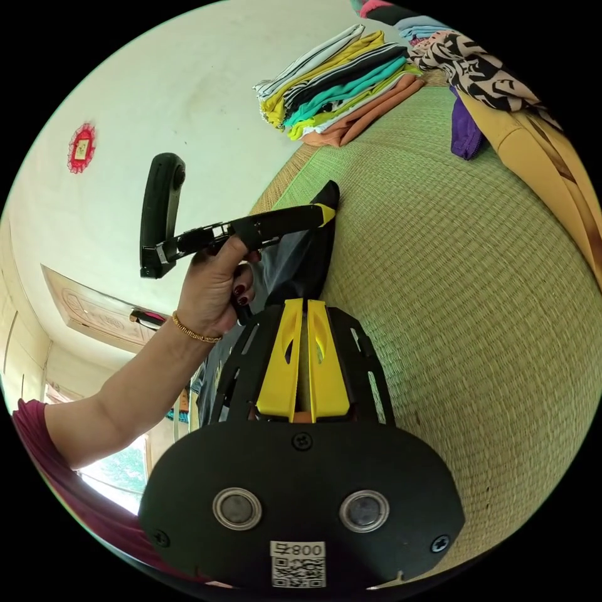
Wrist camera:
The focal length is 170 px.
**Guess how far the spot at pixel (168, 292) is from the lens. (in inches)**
43.7 in

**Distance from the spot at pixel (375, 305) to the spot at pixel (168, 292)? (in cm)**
146.8 cm

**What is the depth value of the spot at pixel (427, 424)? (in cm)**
8.7 cm

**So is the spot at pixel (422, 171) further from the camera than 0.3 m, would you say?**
no

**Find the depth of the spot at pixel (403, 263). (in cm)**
14.2 cm

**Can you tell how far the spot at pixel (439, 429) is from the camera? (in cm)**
7.8 cm

